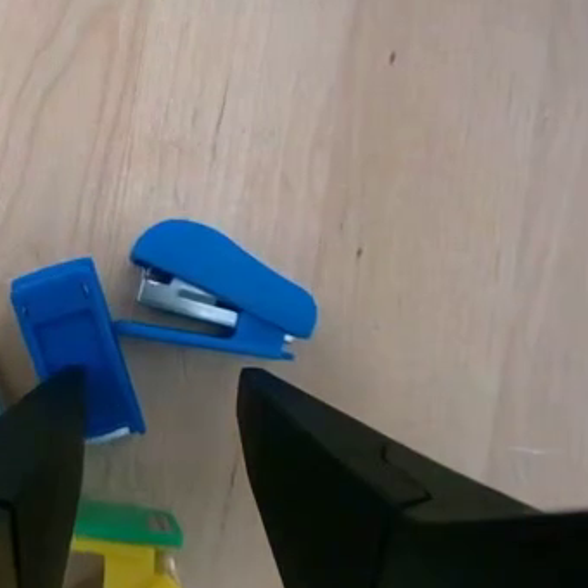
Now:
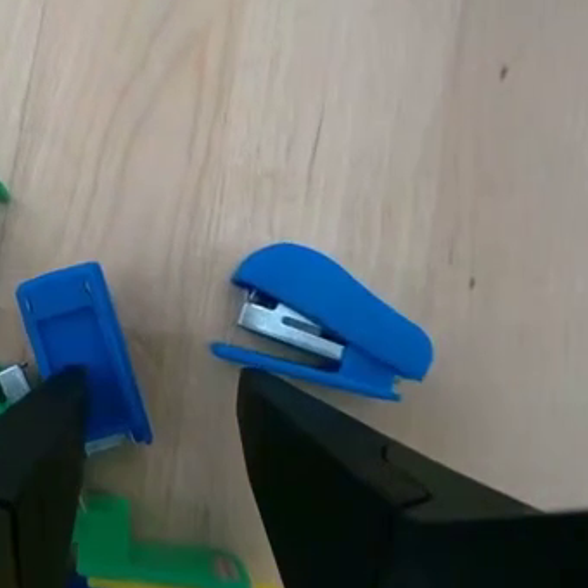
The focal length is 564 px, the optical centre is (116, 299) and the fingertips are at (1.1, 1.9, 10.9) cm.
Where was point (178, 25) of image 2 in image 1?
out of view
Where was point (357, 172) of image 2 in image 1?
[257, 145]
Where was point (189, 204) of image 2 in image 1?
[97, 170]
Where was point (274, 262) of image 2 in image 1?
[169, 239]
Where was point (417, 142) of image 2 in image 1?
[313, 120]
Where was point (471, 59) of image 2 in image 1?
[364, 46]
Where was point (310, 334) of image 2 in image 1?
[205, 304]
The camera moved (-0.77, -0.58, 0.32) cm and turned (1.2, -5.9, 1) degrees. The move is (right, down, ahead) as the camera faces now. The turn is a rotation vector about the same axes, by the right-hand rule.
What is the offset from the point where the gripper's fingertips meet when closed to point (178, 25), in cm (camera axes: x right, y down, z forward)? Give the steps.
Same point in image 1: out of view, so can't triangulate
Depth by eye: about 12.7 cm
Right of the camera = (x - centre x) * depth / focal length = (178 - 116) * 12.7 / 564 = 1.4 cm
Down from the camera = (y - centre y) * depth / focal length = (25 - 299) * 12.7 / 564 = -6.2 cm
From the fingertips = (right, down, depth) - fingertips = (1.4, -6.2, 12.7) - (1.1, 1.9, 10.9) = (0.3, -8.1, 1.8) cm
Between the fingers? no
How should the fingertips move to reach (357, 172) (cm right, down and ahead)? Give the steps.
Same point in image 1: (257, 145)
Lens distortion: small
With the camera's turn undone = (257, 145) rotated by (-1.2, 5.9, -1) degrees = (317, 150)
Disparity in x = 317 - 357 = -40 px
Pixels from centre = 317 - 116 = 201 px
Depth = (focal length * move right - pixels from centre * move ahead) / disparity = (564 * (-0.77) - 201 * 0.32) / (-40) = (-434.28 - 64.32) / (-40) = -498.6 / (-40) = 12.5 cm
Right of the camera = (x - centre x) * depth / focal length = (357 - 116) * 12.5 / 564 = 5.3 cm
Down from the camera = (y - centre y) * depth / focal length = (172 - 299) * 12.5 / 564 = -2.8 cm
From the fingertips = (right, down, depth) - fingertips = (5.3, -2.8, 12.5) - (1.1, 1.9, 10.9) = (4.2, -4.7, 1.6) cm
Between the fingers? no
